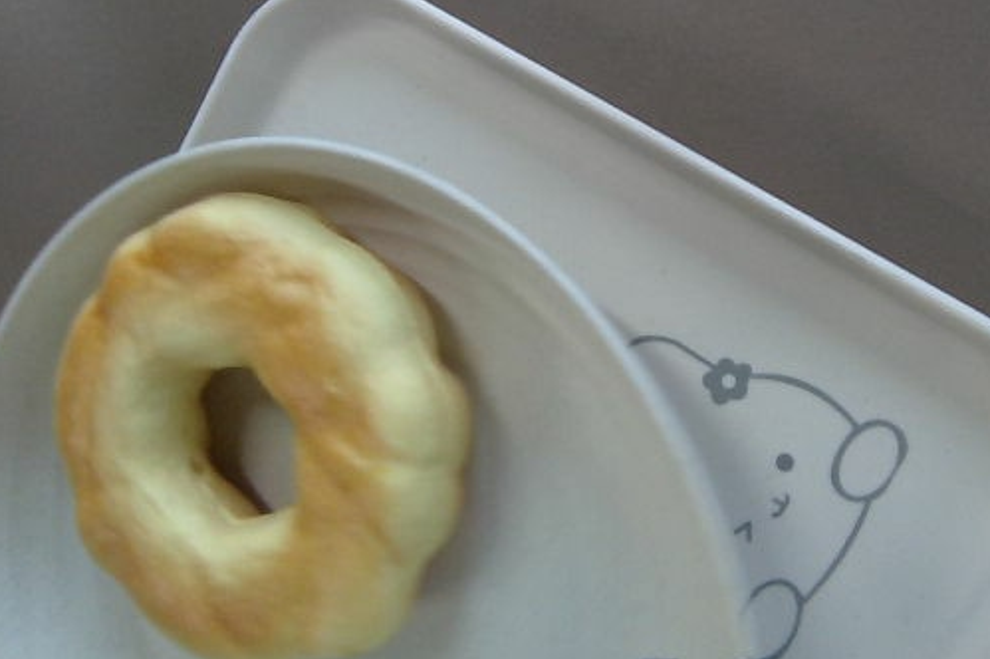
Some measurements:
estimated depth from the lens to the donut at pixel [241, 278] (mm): 178
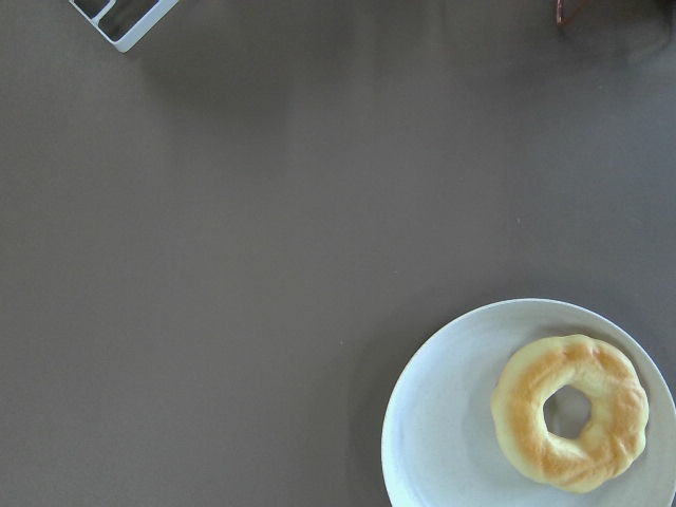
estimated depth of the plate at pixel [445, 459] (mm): 347
